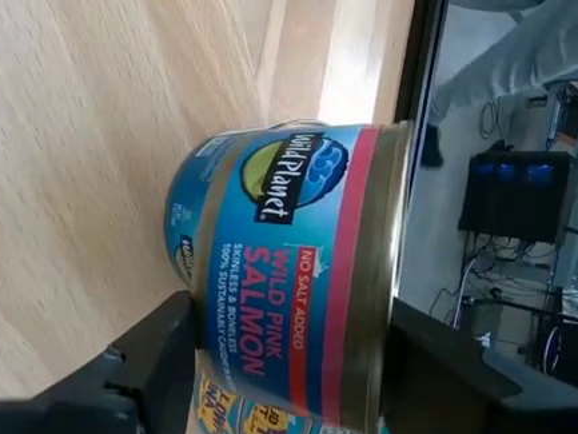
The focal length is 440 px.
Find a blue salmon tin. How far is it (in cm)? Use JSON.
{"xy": [284, 212], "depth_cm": 9.2}
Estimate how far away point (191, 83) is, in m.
0.181
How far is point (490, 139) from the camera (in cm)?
266.3
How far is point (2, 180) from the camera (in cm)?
14.0
